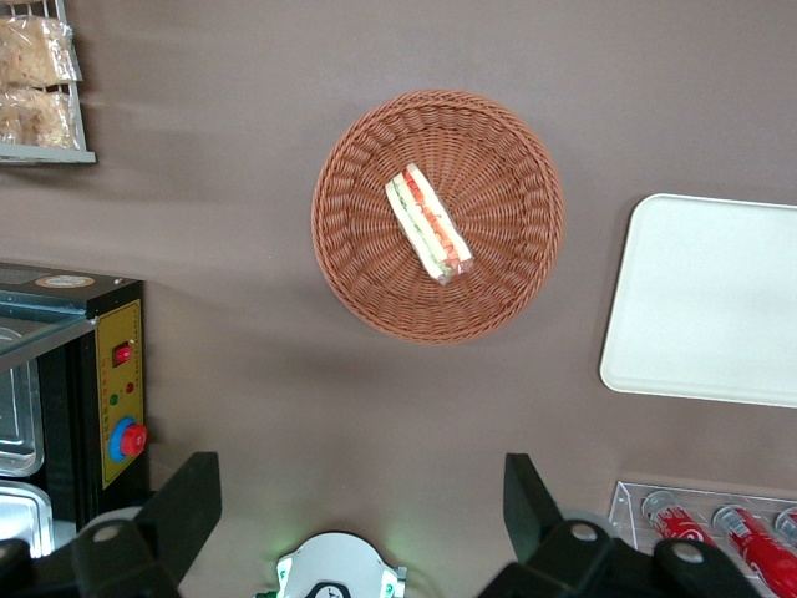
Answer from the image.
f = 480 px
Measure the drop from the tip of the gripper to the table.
48.2 cm.
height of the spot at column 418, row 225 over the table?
8.6 cm.
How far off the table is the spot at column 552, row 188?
5.5 cm.
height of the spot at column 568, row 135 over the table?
0.0 cm.
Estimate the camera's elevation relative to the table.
62.5 cm.
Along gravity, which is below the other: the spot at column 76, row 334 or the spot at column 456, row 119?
The spot at column 456, row 119.
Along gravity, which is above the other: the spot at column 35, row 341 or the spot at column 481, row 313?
The spot at column 35, row 341.
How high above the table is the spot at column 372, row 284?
1.7 cm.
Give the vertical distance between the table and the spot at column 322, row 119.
0.0 cm.
